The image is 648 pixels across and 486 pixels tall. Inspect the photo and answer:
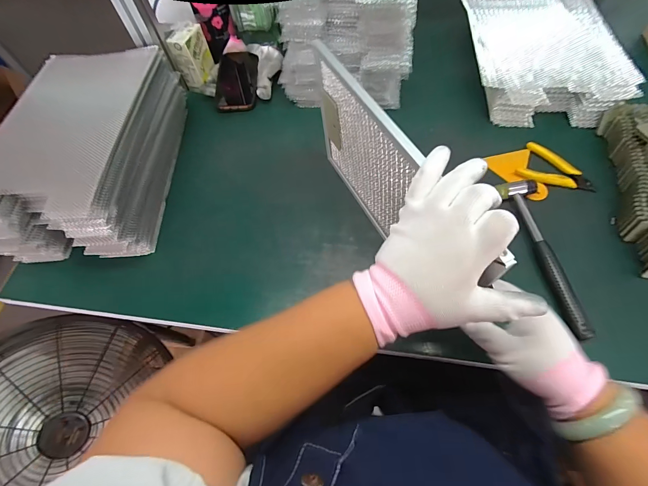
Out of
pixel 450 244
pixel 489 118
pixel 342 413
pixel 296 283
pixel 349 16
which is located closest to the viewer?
pixel 450 244

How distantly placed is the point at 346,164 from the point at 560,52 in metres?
0.441

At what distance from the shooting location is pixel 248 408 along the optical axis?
0.247 m

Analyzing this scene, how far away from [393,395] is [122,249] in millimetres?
434

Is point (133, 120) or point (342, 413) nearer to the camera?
point (342, 413)

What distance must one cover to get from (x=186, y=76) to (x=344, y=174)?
1.359ft

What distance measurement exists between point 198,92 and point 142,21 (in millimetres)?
141

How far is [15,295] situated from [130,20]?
1.642 feet

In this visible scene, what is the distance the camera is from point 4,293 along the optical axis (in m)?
0.514

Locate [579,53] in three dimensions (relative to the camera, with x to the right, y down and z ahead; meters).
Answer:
(0.452, -0.335, 0.562)

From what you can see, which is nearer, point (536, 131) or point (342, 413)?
point (342, 413)

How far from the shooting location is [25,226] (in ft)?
1.511

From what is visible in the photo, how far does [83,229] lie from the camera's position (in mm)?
432

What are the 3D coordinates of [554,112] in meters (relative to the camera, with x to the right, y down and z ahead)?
(0.419, -0.238, 0.578)

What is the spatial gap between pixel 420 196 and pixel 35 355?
0.838 m

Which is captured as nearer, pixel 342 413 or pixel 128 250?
pixel 342 413

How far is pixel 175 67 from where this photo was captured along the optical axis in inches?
25.37

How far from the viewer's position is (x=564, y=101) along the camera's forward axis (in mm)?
568

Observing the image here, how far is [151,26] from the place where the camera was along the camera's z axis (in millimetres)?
574

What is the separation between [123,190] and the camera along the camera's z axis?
0.456 meters

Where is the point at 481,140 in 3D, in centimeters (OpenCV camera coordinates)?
(28.9, -18.7, 58.3)

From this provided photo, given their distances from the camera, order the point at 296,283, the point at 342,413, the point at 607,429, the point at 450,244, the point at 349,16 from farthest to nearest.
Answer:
the point at 349,16 → the point at 296,283 → the point at 342,413 → the point at 607,429 → the point at 450,244

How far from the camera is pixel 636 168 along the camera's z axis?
1.534 feet
